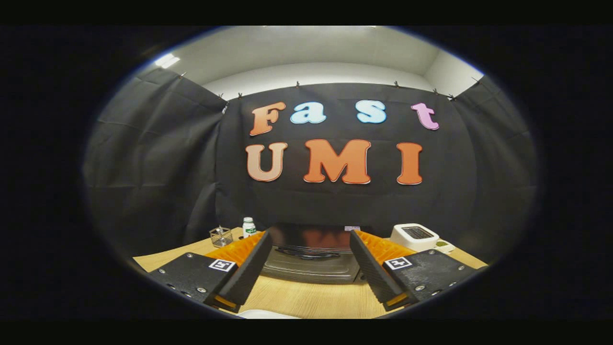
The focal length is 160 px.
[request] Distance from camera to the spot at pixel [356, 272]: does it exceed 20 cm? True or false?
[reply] True
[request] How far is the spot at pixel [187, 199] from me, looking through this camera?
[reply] 80.4 cm
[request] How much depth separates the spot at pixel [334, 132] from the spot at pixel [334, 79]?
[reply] 46.4 cm
